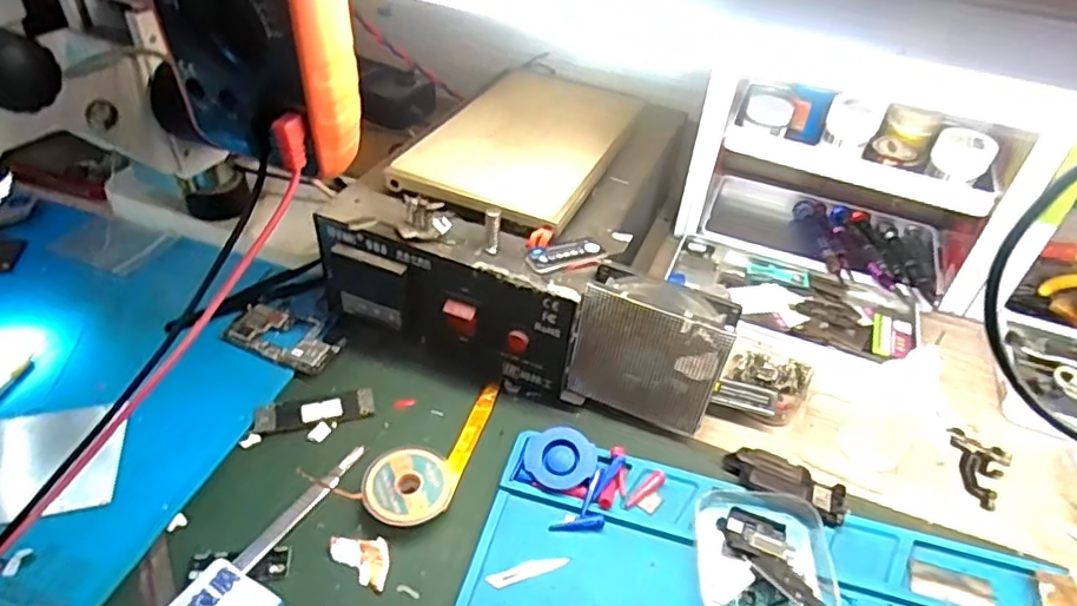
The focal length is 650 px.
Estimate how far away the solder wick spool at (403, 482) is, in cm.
33.7
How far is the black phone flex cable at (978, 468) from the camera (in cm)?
38.6
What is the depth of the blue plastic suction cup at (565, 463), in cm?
35.1
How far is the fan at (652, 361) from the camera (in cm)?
36.7
